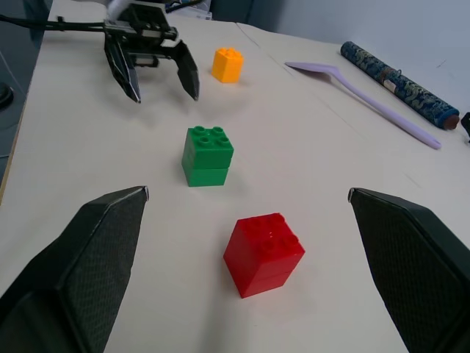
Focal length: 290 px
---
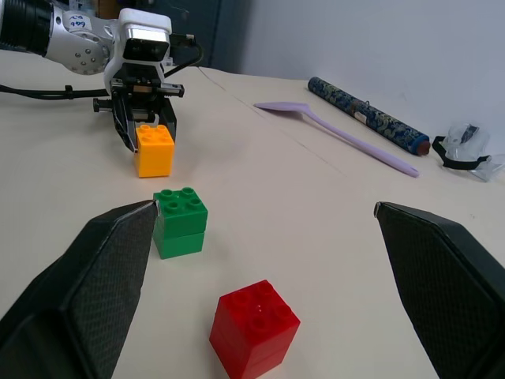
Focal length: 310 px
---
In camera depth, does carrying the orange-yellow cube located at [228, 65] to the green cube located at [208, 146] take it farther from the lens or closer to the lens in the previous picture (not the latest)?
closer

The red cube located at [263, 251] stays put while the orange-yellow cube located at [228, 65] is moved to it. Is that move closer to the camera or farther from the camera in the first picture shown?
closer

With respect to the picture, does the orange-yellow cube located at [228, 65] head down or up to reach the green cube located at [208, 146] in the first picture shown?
down

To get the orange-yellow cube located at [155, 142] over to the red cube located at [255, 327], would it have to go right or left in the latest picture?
right

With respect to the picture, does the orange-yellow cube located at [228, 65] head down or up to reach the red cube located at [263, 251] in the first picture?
down

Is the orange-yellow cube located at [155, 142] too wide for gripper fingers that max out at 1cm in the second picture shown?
Yes.

